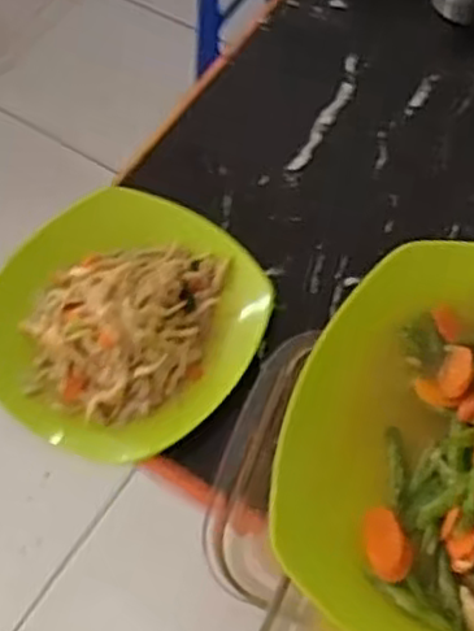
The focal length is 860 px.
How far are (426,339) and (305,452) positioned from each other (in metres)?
0.090

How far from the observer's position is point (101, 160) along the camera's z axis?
1.838m

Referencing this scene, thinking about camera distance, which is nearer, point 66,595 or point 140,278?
point 140,278

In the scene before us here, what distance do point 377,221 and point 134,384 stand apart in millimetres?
257

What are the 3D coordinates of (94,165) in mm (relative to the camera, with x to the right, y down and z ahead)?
(-306, -321, 1833)

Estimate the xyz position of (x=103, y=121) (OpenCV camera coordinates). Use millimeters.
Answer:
(-288, -418, 1844)

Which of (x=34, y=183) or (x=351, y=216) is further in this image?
(x=34, y=183)

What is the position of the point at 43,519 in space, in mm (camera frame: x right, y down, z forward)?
(-326, 345, 1442)

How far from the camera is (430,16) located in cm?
86.8

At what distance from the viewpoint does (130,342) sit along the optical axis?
2.178 feet

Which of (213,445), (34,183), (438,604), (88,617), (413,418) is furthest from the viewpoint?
(34,183)

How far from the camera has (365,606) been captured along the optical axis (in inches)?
16.59

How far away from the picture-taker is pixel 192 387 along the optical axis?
2.218 ft

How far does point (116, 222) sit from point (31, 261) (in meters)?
0.078

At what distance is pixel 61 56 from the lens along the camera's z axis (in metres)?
1.810

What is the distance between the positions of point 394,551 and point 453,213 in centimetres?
40.1

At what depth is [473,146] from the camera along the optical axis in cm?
77.3

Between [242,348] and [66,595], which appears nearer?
[242,348]

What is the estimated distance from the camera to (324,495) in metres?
0.446

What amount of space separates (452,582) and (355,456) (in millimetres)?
79

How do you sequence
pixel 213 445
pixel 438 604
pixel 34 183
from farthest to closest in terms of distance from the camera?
pixel 34 183, pixel 213 445, pixel 438 604

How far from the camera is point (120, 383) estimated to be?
2.190 ft

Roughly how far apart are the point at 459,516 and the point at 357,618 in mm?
71
